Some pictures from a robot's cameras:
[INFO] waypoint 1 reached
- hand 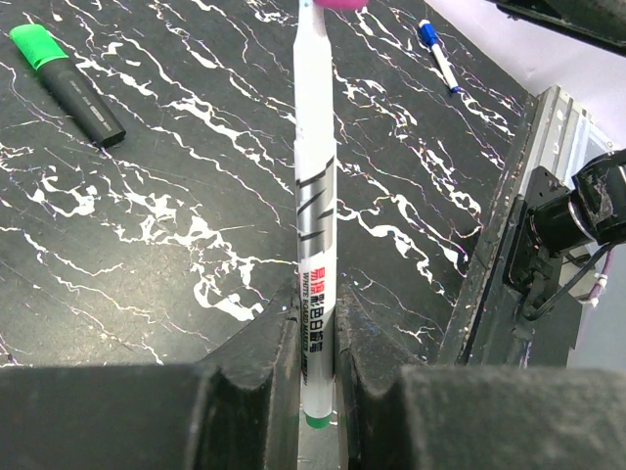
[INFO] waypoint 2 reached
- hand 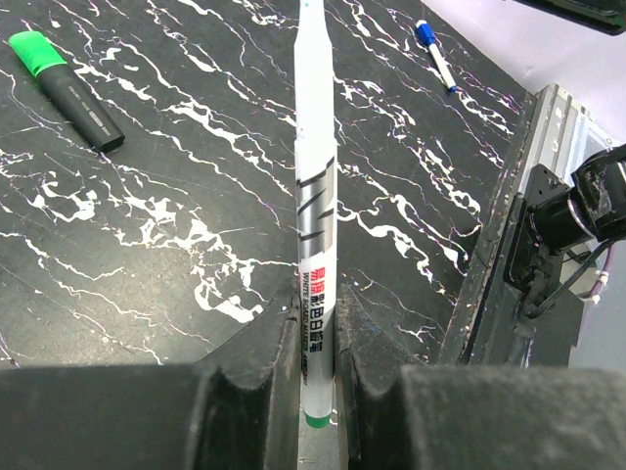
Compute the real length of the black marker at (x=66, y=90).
113 millimeters.
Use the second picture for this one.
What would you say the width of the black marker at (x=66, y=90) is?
28 millimeters.
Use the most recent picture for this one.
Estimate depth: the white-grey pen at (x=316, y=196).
99 millimeters.
